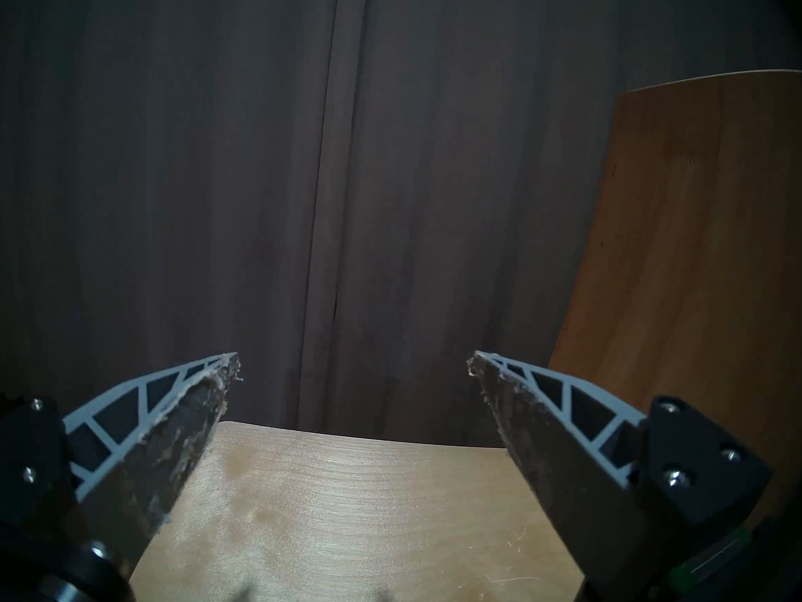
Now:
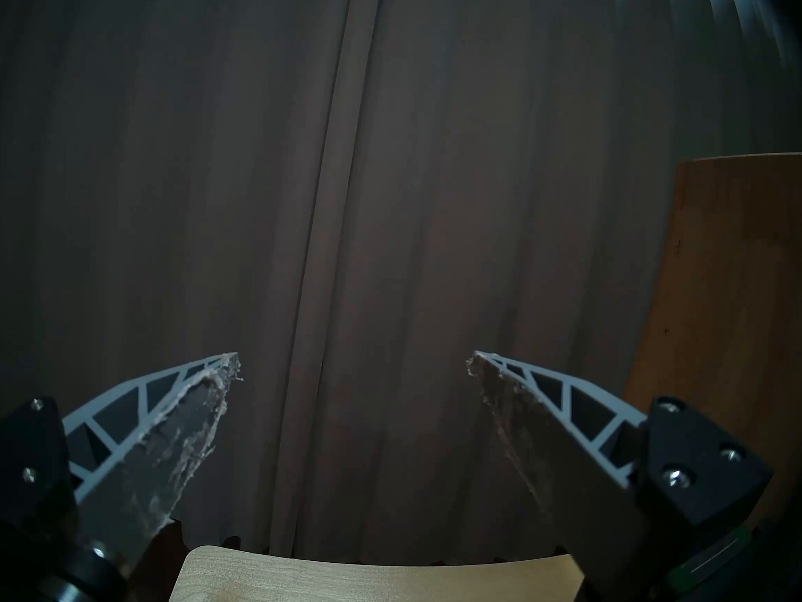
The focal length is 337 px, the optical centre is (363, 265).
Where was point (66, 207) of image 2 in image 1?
[98, 172]
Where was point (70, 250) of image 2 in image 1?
[106, 211]
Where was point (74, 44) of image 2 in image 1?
[89, 24]
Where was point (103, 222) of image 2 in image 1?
[134, 183]
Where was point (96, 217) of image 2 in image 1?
[127, 179]
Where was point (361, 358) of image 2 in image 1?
[370, 294]
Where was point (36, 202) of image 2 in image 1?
[71, 170]
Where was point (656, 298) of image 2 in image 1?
[596, 217]
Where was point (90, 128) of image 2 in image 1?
[113, 99]
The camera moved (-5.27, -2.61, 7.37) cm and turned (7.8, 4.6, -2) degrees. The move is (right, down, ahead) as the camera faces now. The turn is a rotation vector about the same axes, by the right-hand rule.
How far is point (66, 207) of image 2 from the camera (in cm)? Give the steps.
In image 1: (98, 172)
Lens distortion: too large to triangulate
Depth by eye ≈ 71.2 cm
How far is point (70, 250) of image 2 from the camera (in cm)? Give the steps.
In image 1: (106, 211)
Lens distortion: too large to triangulate
Depth by eye ≈ 72.5 cm
